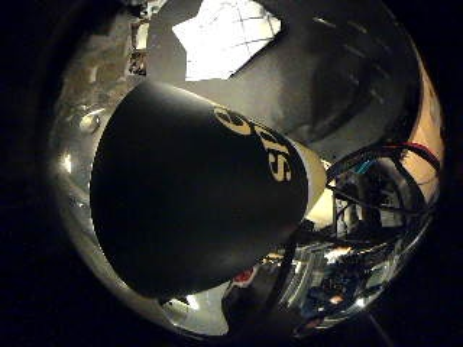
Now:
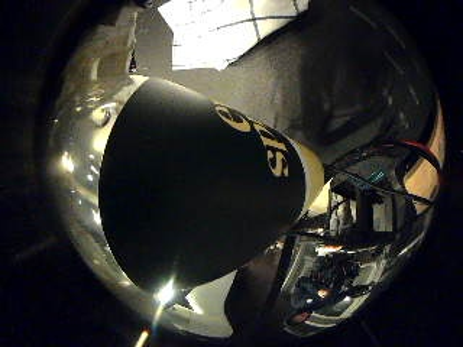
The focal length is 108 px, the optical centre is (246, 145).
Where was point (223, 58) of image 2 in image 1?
[227, 70]
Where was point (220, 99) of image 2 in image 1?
[223, 103]
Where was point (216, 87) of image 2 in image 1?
[220, 94]
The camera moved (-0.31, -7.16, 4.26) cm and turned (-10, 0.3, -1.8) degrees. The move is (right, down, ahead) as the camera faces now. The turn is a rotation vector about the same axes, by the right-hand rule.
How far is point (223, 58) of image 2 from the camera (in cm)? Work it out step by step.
Same point in image 1: (227, 70)
Lens distortion: too large to triangulate
Estimated depth ≈ 14.7 cm
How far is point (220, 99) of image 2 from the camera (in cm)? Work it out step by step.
Same point in image 1: (223, 103)
Lens distortion: small
Without the rotation = (223, 103) rotated by (10, -0.3, 1.8) degrees = (222, 79)
Shift in y = 79 − 99 = -20 px
Pixels from centre = 79 − 145 = -66 px
Depth = (focal length × move down − pixels from centre × move ahead) ÷ shift = (108 × (-7.16) − (-66) × 4.26) ÷ (-20) = (-773.28 − (-281.16)) ÷ (-20) = -492.12 ÷ (-20) = 24.6 cm
